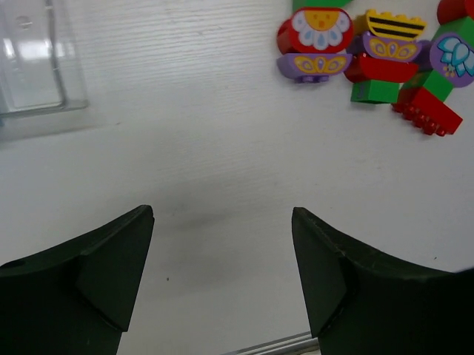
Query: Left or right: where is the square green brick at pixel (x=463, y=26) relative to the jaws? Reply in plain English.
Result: With the gripper as reference, the square green brick at pixel (x=463, y=26) sits to the right.
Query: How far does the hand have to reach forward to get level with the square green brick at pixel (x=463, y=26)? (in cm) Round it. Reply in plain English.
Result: The square green brick at pixel (x=463, y=26) lies ahead of the gripper tips, along the gripper axis, by 22 cm.
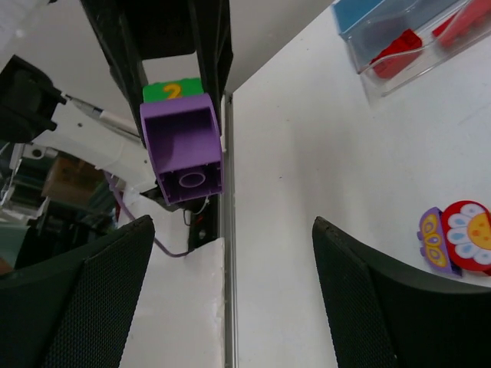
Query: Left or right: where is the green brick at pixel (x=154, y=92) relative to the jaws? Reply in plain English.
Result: With the gripper as reference, the green brick at pixel (x=154, y=92) sits to the left.
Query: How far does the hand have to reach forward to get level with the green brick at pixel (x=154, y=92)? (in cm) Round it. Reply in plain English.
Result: The green brick at pixel (x=154, y=92) lies ahead of the gripper tips, along the gripper axis, by 6 cm.
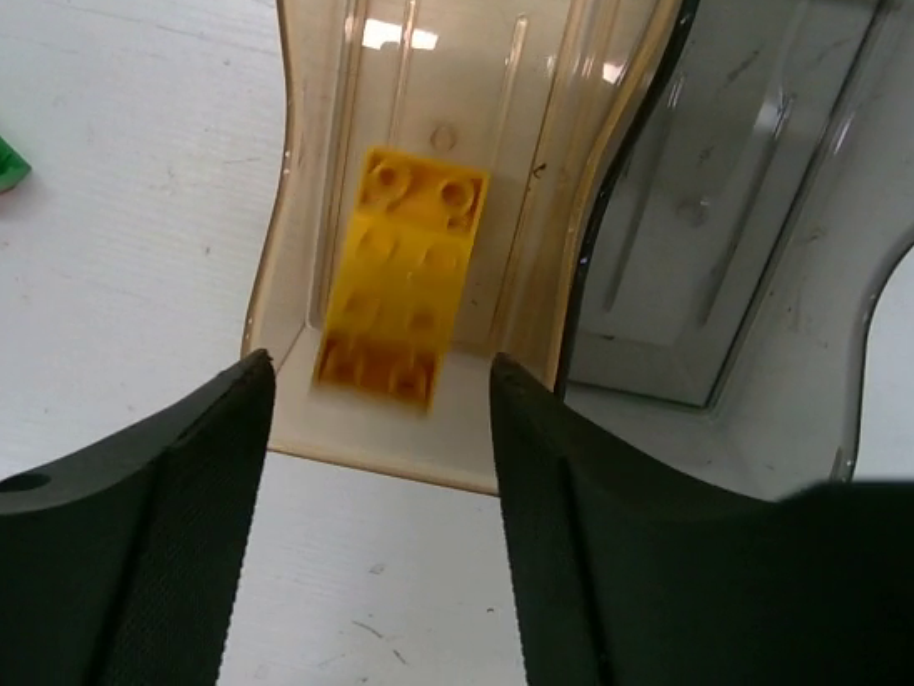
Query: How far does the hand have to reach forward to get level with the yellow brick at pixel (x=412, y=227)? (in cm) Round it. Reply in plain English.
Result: The yellow brick at pixel (x=412, y=227) lies ahead of the gripper tips, along the gripper axis, by 4 cm.
